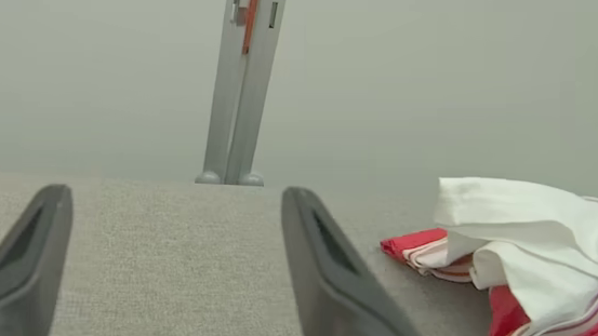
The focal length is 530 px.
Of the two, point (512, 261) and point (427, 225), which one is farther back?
point (427, 225)
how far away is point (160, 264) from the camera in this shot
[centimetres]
around 35 cm
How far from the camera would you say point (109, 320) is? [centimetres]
around 29 cm
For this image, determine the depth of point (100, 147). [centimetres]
around 74 cm
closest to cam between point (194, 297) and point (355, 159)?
point (194, 297)
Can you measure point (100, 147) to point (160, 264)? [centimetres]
around 45 cm
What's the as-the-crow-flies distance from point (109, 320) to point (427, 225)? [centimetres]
around 30 cm
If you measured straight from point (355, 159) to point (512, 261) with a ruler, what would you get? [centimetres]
around 57 cm
